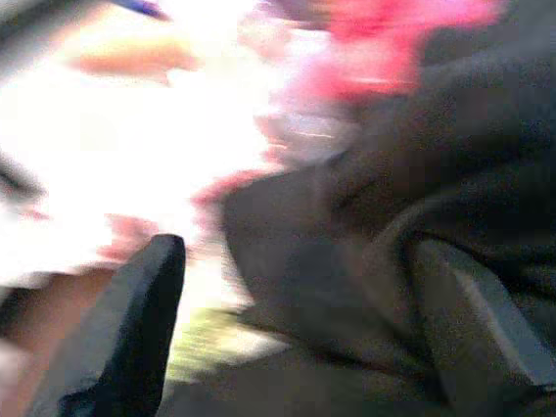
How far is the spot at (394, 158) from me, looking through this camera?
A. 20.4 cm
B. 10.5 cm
B.
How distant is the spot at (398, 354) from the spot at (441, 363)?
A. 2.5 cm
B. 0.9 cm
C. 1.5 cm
A.
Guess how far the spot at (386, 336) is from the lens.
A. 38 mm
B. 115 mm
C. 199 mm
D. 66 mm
B.
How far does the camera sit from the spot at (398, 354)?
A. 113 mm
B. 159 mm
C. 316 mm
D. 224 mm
A.
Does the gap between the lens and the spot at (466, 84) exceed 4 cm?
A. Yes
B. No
A.
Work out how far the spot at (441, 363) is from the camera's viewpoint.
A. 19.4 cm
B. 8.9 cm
B.
